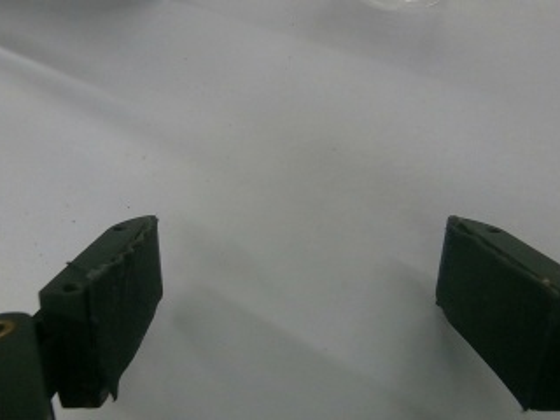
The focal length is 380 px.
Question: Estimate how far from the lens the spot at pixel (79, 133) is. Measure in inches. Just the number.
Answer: 5.7

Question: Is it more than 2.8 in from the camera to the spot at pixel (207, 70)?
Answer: yep

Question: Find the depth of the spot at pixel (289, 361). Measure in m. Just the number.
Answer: 0.105

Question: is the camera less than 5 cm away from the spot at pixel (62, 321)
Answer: nope

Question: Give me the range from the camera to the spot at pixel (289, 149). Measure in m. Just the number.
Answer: 0.139

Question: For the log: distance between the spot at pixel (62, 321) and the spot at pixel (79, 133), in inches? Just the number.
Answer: 4.1

